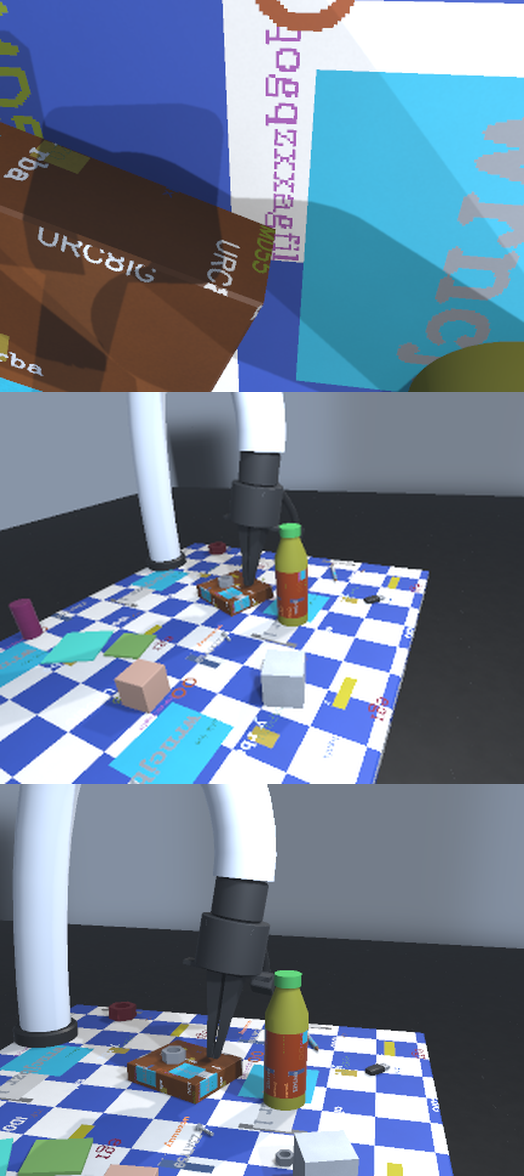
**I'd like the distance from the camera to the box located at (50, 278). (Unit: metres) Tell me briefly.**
0.097 m or so.

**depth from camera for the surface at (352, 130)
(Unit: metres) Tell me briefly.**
0.099 m, roughly.

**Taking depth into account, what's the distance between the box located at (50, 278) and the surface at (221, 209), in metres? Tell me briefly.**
It comes to 0.038 m.

